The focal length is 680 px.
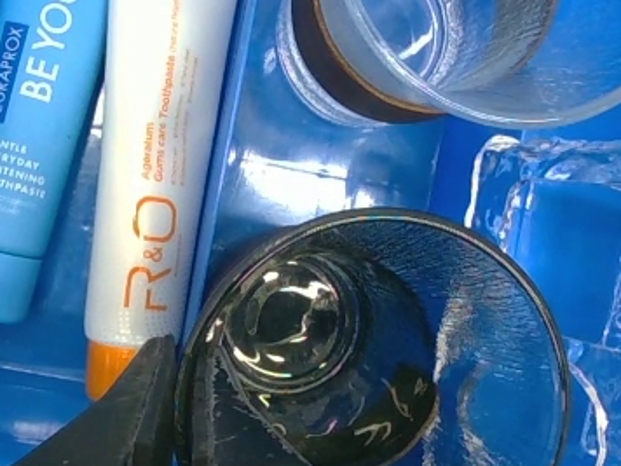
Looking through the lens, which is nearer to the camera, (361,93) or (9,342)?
(361,93)

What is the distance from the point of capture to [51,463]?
77mm

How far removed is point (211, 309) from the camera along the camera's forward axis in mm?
133

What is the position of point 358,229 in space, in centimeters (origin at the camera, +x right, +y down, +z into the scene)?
(1.0, -0.1, 15.2)

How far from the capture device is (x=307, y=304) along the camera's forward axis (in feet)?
0.657

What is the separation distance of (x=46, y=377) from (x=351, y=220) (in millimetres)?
140

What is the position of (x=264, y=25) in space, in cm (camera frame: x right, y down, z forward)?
(-1.6, -7.2, 23.6)

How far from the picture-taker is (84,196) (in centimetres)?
22.8

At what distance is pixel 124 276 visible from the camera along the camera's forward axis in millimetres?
203

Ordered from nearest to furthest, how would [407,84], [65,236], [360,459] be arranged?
[407,84]
[360,459]
[65,236]

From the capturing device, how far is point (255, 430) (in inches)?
3.66

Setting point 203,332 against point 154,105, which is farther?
point 154,105

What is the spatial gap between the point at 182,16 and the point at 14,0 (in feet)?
0.171

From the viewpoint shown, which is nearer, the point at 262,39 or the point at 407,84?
the point at 407,84

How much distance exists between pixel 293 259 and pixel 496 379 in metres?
0.062

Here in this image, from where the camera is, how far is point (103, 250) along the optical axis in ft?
0.669

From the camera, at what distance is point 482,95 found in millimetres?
177

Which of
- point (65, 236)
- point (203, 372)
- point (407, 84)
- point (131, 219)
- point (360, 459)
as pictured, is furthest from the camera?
point (65, 236)

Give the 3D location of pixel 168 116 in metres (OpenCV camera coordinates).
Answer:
(-0.044, -0.036, 0.208)

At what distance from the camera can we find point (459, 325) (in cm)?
17.1

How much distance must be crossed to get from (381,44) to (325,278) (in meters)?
0.079

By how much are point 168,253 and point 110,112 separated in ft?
0.156
